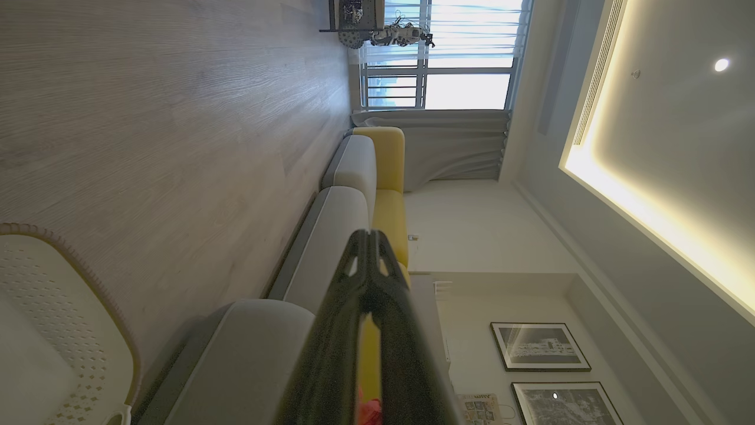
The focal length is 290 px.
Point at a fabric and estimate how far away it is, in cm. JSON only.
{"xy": [455, 142], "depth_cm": 383.3}
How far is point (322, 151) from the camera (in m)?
2.177
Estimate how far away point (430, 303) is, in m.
2.207
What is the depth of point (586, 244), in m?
2.941
